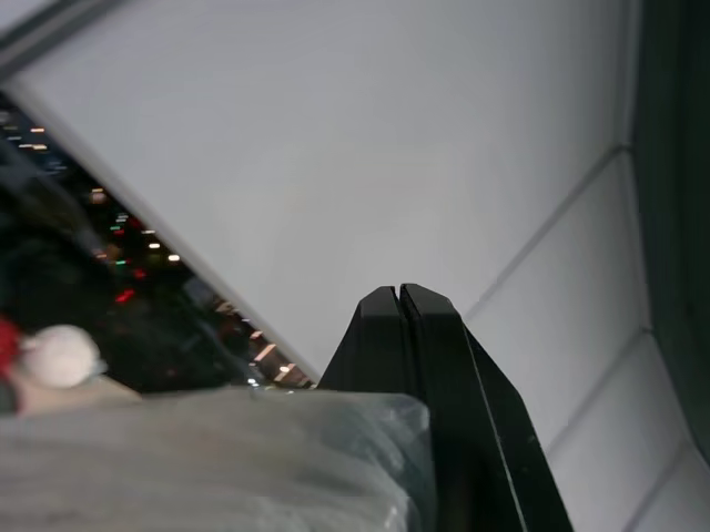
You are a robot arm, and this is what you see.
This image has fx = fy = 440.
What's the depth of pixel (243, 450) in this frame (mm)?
Pixel (243, 450) is at a depth of 60 millimetres.
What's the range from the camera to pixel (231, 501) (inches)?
The z-distance from the camera to pixel (231, 501) is 2.1 inches.
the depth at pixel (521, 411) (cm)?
From the lens, pixel (521, 411) is about 6.6 centimetres away.
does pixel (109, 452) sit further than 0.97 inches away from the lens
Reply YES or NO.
YES
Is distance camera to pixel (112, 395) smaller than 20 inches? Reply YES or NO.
NO
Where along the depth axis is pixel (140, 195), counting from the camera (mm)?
Relative to the camera, pixel (140, 195) sits at a depth of 818 millimetres.
